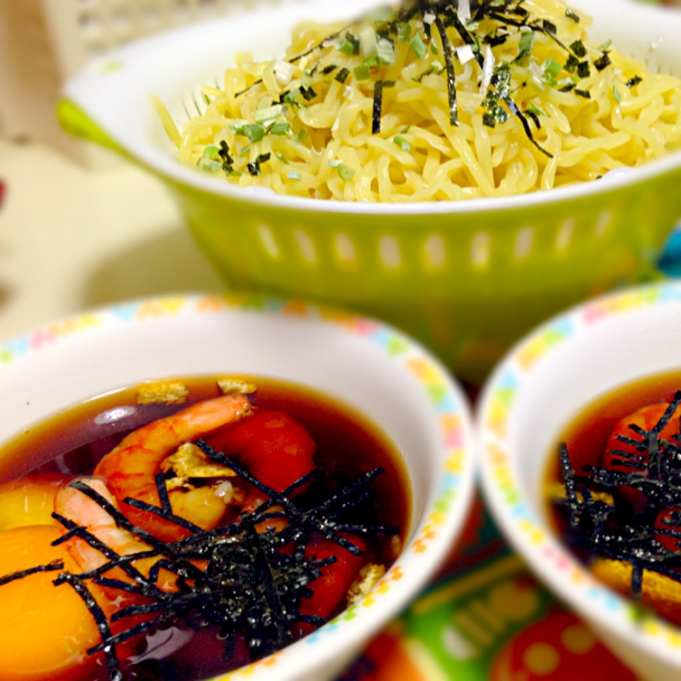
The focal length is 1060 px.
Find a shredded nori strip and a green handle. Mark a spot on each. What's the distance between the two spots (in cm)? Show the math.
Shredded nori strip: at (450, 72), depth ≈ 36.6 cm
Green handle: at (84, 126), depth ≈ 36.8 cm
Offset in the image plane ≈ 12.8 cm
Depth offset = 36.8 - 36.6 = 0.2 cm
Total distance = √(offset in the image plane² + depth offset²) = √(12.8² + 0.2²) = 12.8 cm
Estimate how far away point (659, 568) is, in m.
0.293
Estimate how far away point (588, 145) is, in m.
0.370
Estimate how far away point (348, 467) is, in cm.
33.4
